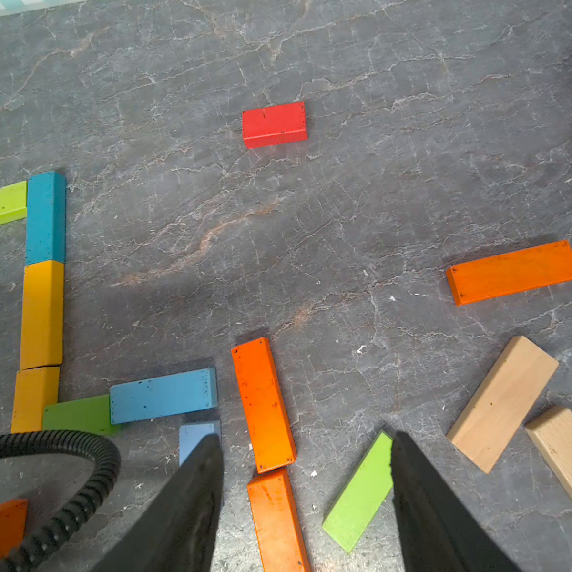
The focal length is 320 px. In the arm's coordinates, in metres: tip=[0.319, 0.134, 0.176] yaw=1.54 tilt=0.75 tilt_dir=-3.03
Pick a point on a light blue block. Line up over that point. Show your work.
Light blue block: at (174, 394)
Going straight down, the gripper lands at: (337, 408)
Gap right in the picture ≈ -0.130 m
Gap up in the picture ≈ 0.008 m
Picture right, in the arm's axes = (cos(yaw), sin(yaw)) = (cos(1.54), sin(1.54)) = (0.031, 1.000)
Picture up, in the arm's axes = (-sin(yaw), cos(yaw)) = (-1.000, 0.031)
Move = gap right × picture right + gap up × picture up = -0.130 × (0.031, 1.000) + 0.008 × (-1.000, 0.031) = (-0.012, -0.130) m
New position = tip + move = (0.319, 0.134) + (-0.012, -0.130) = (0.307, 0.004) m
Distance to move = √((-0.012)² + (-0.130)²) = 0.131 m
Lined up to begin with (within 0.02 m)? 0.131 ≥ 0.02, so no
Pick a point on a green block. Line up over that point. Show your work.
Green block: at (358, 503)
Going straight down, the gripper lands at: (337, 408)
Gap right in the picture ≈ 0.015 m
Gap up in the picture ≈ -0.059 m
Picture right, in the arm's axes = (cos(yaw), sin(yaw)) = (cos(1.54), sin(1.54)) = (0.031, 1.000)
Picture up, in the arm's axes = (-sin(yaw), cos(yaw)) = (-1.000, 0.031)
Move = gap right × picture right + gap up × picture up = 0.015 × (0.031, 1.000) + (-0.059) × (-1.000, 0.031) = (0.059, 0.013) m
New position = tip + move = (0.319, 0.134) + (0.059, 0.013) = (0.378, 0.147) m
Distance to move = √(0.059² + 0.013²) = 0.060 m
Lined up to begin with (within 0.02 m)? 0.060 ≥ 0.02, so no
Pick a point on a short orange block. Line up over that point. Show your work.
Short orange block: at (530, 269)
Going straight down, the gripper lands at: (337, 408)
Gap right in the picture ≈ 0.149 m
Gap up in the picture ≈ 0.097 m
Picture right, in the arm's axes = (cos(yaw), sin(yaw)) = (cos(1.54), sin(1.54)) = (0.031, 1.000)
Picture up, in the arm's axes = (-sin(yaw), cos(yaw)) = (-1.000, 0.031)
Move = gap right × picture right + gap up × picture up = 0.149 × (0.031, 1.000) + 0.097 × (-1.000, 0.031) = (-0.092, 0.152) m
New position = tip + move = (0.319, 0.134) + (-0.092, 0.152) = (0.227, 0.286) m
Distance to move = √((-0.092)² + 0.152²) = 0.178 m
Lined up to begin with (within 0.02 m)? 0.178 ≥ 0.02, so no
